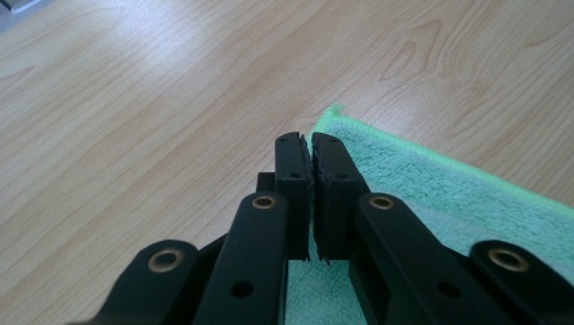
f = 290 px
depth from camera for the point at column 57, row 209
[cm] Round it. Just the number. 15
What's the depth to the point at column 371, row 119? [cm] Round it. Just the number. 16
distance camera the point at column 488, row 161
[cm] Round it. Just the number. 15
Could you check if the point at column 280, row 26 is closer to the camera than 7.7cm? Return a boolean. False
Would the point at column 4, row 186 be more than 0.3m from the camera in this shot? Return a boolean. False
